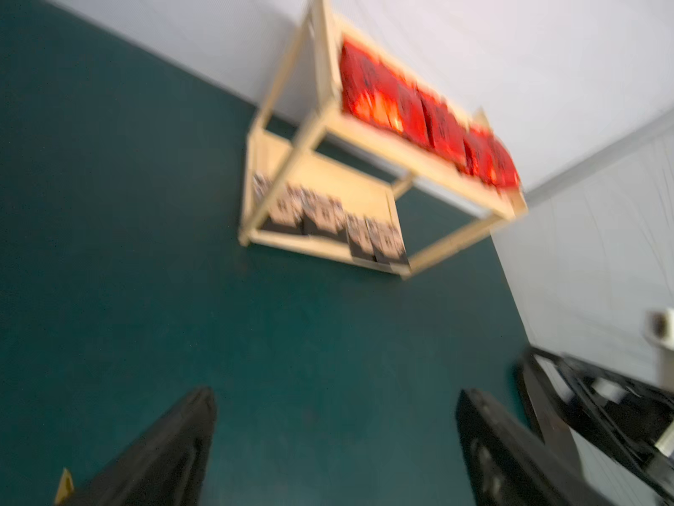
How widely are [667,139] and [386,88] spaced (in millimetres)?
772

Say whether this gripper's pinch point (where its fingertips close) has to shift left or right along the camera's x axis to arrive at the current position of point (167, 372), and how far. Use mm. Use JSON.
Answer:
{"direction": "left", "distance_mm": 162}

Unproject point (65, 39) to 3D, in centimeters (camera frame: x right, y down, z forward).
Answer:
(-34.2, -25.2, 34.7)

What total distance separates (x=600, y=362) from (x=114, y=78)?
3.341ft

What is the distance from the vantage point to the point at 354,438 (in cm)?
35.0

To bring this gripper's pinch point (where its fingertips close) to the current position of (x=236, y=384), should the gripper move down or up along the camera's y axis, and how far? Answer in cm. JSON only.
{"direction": "down", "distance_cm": 8.1}

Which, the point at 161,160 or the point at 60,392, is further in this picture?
the point at 161,160

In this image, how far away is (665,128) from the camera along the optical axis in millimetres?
601

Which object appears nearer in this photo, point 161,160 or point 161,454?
point 161,454

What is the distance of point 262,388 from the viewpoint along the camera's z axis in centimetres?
31.5

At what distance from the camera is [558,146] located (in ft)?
2.143

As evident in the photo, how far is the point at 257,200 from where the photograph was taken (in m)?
0.379

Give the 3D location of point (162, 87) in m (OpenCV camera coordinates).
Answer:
(-0.250, -0.222, 0.399)

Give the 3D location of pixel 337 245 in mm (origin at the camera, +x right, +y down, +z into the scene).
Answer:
(1, -12, 433)

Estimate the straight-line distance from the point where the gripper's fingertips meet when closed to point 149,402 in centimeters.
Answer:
24.6

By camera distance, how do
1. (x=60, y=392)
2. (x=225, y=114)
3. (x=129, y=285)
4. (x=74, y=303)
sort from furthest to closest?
(x=225, y=114), (x=129, y=285), (x=74, y=303), (x=60, y=392)

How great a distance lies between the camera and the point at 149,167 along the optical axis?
1.126 feet

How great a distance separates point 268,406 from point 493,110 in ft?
2.022

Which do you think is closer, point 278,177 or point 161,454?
point 161,454

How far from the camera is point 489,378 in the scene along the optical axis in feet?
1.779

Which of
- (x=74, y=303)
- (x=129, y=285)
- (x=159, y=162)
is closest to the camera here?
(x=74, y=303)

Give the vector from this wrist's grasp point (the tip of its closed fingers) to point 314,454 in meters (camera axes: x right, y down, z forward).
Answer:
(-0.025, 0.159, 0.221)

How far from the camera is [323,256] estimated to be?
437 mm

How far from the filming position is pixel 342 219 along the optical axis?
1.518 feet

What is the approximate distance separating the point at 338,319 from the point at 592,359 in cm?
63.8

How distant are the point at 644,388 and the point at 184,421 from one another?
41.2 centimetres

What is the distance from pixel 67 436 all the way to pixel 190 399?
23.4 centimetres
